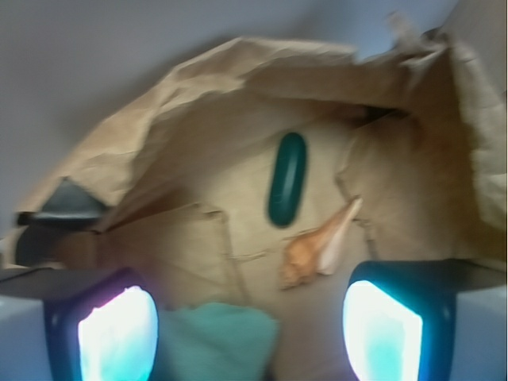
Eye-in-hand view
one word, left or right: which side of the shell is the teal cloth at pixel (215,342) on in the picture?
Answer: left
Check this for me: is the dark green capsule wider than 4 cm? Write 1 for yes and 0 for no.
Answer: 0
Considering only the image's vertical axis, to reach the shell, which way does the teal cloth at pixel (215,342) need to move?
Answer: up
